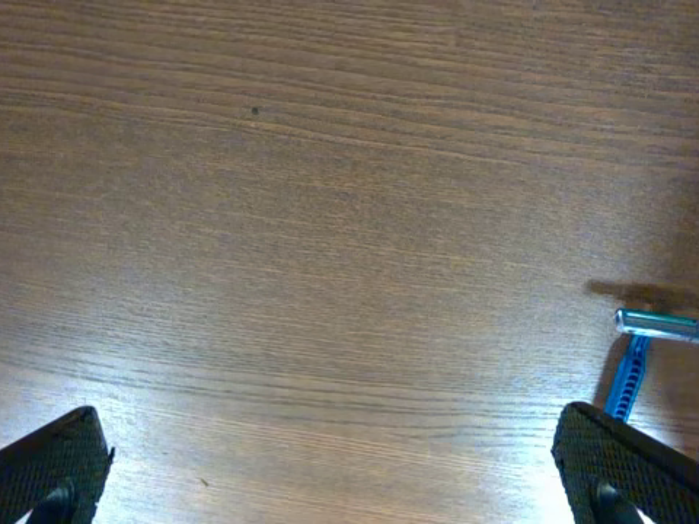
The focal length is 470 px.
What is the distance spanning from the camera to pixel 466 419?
11.23 inches

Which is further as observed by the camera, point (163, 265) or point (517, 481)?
point (517, 481)

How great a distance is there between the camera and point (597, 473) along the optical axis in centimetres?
8.3

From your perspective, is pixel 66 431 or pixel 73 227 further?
pixel 73 227

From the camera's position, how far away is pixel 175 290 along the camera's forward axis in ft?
0.909

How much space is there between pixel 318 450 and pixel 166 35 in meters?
0.255

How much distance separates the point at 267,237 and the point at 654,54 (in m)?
0.213

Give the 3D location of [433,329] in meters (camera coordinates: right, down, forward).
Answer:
(0.047, 0.039, 0.272)

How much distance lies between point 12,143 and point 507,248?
0.283 m

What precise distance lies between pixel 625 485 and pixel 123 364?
0.946ft

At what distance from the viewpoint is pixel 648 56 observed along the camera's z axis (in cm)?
22.7

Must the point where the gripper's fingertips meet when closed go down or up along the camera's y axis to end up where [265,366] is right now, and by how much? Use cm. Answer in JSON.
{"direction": "down", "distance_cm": 2.9}

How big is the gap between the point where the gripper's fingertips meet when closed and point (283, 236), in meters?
0.179

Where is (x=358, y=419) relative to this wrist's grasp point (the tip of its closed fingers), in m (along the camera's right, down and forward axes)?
(0.009, 0.063, 0.196)

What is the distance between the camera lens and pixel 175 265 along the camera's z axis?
10.75 inches

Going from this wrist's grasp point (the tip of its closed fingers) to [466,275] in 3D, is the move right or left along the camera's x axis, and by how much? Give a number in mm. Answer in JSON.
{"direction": "right", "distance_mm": 68}

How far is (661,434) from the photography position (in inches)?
10.97

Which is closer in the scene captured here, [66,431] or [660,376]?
[66,431]

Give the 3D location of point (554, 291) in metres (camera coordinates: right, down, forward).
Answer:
(0.112, 0.016, 0.261)

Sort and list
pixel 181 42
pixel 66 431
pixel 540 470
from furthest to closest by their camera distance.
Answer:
pixel 540 470 → pixel 181 42 → pixel 66 431

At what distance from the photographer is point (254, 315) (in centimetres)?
27.7

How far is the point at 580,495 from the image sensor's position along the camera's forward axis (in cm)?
8.8

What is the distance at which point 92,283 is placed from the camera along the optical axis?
0.280 metres

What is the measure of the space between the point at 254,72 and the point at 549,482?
295mm

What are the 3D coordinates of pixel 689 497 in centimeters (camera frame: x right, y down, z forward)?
(4.5, 3.1, 6.3)

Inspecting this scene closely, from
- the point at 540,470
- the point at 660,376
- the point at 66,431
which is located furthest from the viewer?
the point at 540,470
